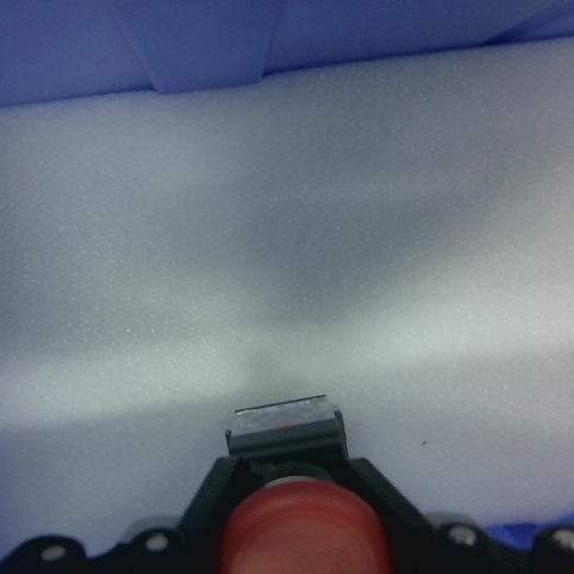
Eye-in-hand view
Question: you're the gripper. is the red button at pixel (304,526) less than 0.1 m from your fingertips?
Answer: yes

